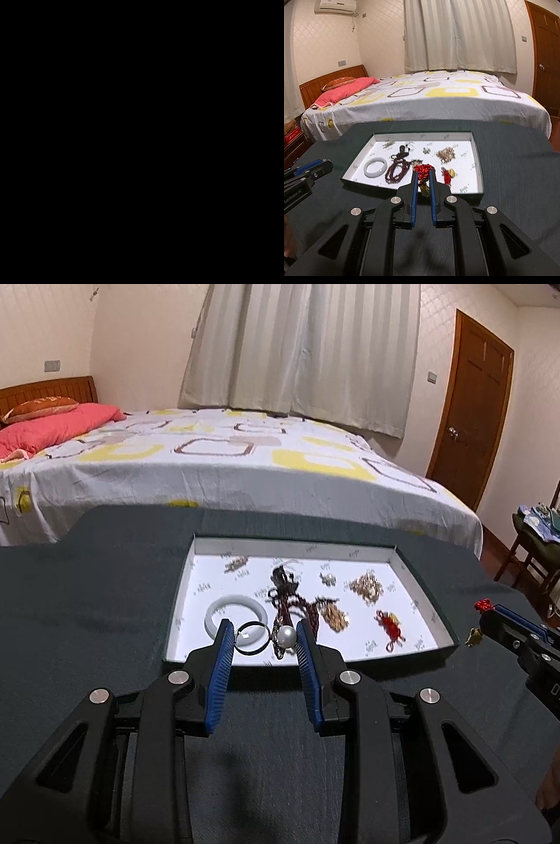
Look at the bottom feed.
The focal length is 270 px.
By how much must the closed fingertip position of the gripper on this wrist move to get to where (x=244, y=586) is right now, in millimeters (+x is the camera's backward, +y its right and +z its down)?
(-211, -39, -5)

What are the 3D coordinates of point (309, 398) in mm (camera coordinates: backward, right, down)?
(-1599, 221, -1155)

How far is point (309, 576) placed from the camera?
378 millimetres

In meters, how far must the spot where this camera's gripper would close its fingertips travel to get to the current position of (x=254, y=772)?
0.139

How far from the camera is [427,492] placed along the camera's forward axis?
0.639 meters

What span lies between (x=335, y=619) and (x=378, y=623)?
6.3cm

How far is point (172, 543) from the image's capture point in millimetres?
403

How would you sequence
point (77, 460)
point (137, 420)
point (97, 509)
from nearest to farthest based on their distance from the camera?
point (97, 509)
point (77, 460)
point (137, 420)

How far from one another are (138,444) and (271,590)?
705 millimetres

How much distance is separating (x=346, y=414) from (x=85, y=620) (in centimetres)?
193.0

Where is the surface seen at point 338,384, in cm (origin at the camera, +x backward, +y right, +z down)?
(-151.5, 42.5, -124.5)

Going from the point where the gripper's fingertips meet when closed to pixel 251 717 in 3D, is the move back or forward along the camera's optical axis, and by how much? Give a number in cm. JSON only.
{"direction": "forward", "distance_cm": 7.6}

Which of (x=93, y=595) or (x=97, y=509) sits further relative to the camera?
(x=97, y=509)

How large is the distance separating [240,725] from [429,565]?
45.6 centimetres

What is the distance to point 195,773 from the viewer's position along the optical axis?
15.5cm

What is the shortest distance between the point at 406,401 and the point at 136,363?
2.088m

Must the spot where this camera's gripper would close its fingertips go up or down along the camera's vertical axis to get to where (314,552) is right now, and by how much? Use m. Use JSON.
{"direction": "up", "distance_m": 0.051}

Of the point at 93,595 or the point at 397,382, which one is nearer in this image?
the point at 93,595

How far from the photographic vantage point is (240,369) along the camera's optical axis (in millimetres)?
1433

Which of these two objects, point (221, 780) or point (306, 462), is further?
point (306, 462)

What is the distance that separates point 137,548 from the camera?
1.227ft

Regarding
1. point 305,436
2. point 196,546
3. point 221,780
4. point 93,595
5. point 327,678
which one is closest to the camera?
point 327,678

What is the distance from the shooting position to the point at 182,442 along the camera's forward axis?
2.405ft

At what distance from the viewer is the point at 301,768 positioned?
17.2 centimetres

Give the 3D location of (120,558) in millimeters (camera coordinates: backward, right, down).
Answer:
(-346, -237, -8)

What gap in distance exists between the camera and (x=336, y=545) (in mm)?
406

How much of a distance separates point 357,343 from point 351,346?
2.20 inches
